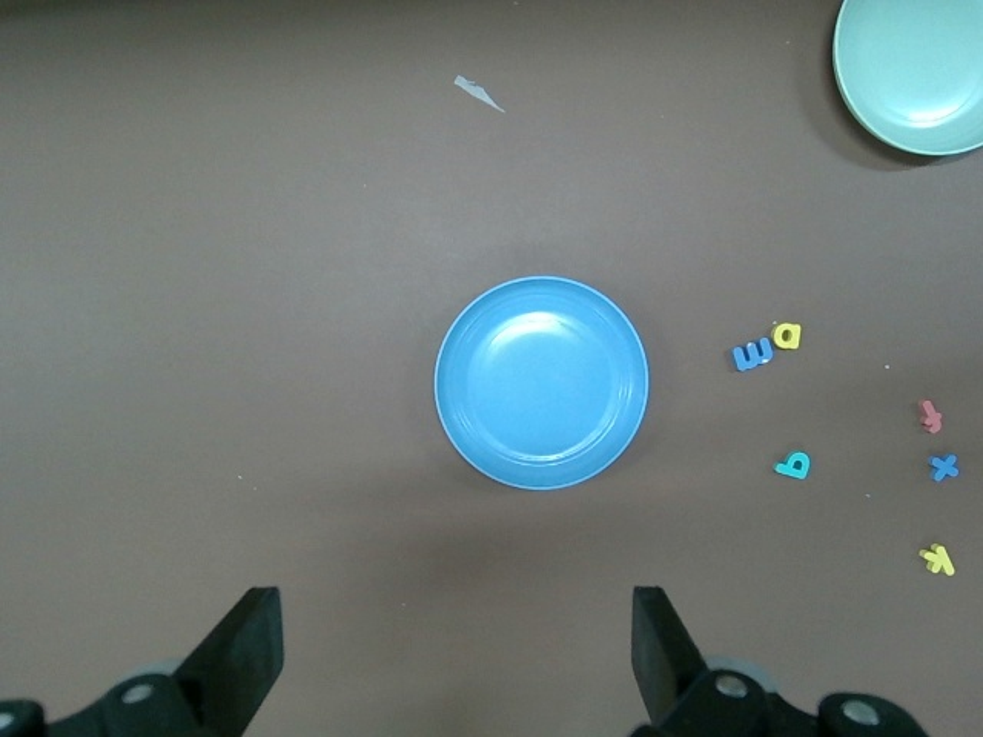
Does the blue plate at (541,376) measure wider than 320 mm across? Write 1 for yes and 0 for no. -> 0
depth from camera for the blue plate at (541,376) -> 564 mm
